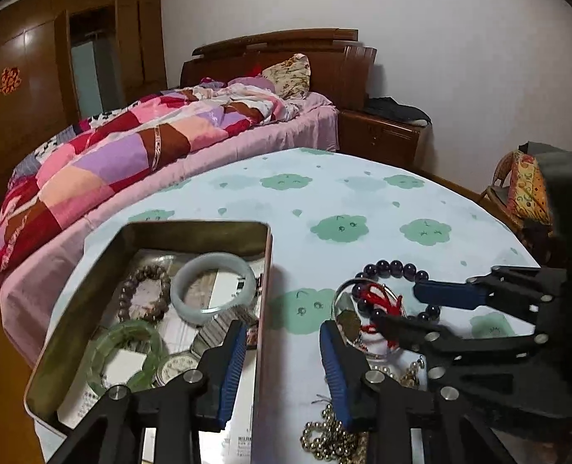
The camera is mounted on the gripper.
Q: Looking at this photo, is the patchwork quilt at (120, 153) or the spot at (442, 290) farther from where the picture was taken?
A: the patchwork quilt at (120, 153)
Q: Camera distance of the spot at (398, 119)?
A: ~135.7 cm
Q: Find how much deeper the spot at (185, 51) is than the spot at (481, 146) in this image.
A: ~104.3 cm
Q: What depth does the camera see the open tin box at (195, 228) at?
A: ~22.3 cm
